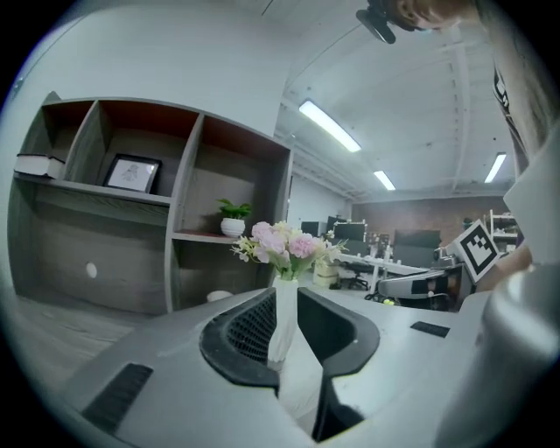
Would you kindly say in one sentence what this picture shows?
It shows a wide-angle view of an office with a vase of flowers in front, a shelving unit on the left and desks in the background.
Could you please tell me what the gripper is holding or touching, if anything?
The white vase of flowers is between the gripper's jaws, though it isn't clear whether they are touching it.
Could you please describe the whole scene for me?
A white vase of pink and pale flowers stands in the foreground, near the black, grooved jaws at the edge of the view. On the left is a grey shelving unit holding a book, a framed picture and a small potted plant. Behind, there is an office area with desks, monitors and ceiling lights, and part of a person is visible at the upper right.
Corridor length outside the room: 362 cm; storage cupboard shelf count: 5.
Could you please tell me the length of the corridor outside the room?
362 cm
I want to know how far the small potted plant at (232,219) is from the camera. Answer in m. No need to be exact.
0.32
